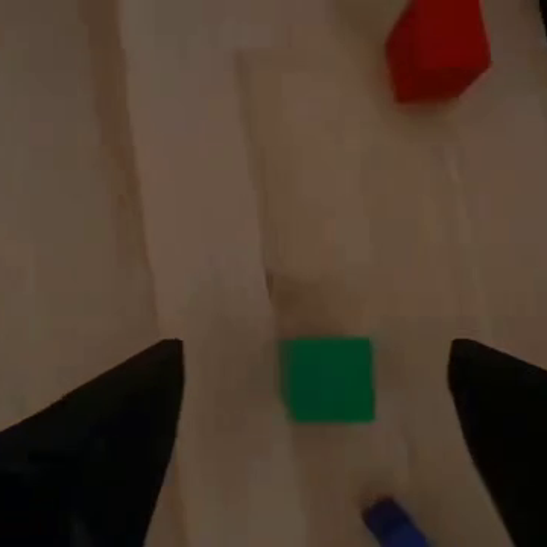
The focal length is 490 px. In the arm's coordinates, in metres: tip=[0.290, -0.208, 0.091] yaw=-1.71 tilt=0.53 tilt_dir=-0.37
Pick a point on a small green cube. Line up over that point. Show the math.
Small green cube: at (328, 377)
Where the gripper would land: (279, 363)
Gap right in the image ≈ 0.017 m
Gap up in the image ≈ -0.005 m
Image right, in the arm's axes = (cos(yaw), sin(yaw)) = (cos(-1.71), sin(-1.71)) = (-0.139, -0.990)
Image up, in the arm's axes = (-sin(yaw), cos(yaw)) = (0.990, -0.139)
Move = gap right * image right + gap up * image up = 0.017 * (-0.139, -0.990) + (-0.005) * (0.990, -0.139) = (-0.007, -0.016) m
Goal = tip + move = (0.290, -0.208) + (-0.007, -0.016) = (0.283, -0.224) m
Distance to move = sqrt((-0.007)^2 + (-0.016)^2) = 0.017 m
Lined up to begin with (within 0.02 m)? 0.017 < 0.02, so yes
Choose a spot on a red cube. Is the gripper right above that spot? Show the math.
Red cube: at (436, 49)
Where the gripper would land: (279, 363)
Gap right in the image ≈ 0.061 m
Gap up in the image ≈ 0.121 m
Image right, in the arm's axes = (cos(yaw), sin(yaw)) = (cos(-1.71), sin(-1.71)) = (-0.139, -0.990)
Image up, in the arm's axes = (-sin(yaw), cos(yaw)) = (0.990, -0.139)
Move = gap right * image right + gap up * image up = 0.061 * (-0.139, -0.990) + 0.121 * (0.990, -0.139) = (0.111, -0.077) m
Goal = tip + move = (0.290, -0.208) + (0.111, -0.077) = (0.401, -0.285) m
Distance to move = sqrt(0.111^2 + (-0.077)^2) = 0.135 m
Lined up (within 0.02 m)? 0.135 >= 0.02, so no
